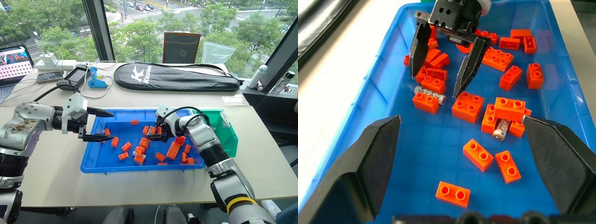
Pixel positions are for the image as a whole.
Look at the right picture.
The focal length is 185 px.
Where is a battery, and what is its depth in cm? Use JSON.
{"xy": [429, 93], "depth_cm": 23.9}
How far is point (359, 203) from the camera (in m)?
0.062
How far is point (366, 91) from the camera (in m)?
0.200
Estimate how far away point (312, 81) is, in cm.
29.1
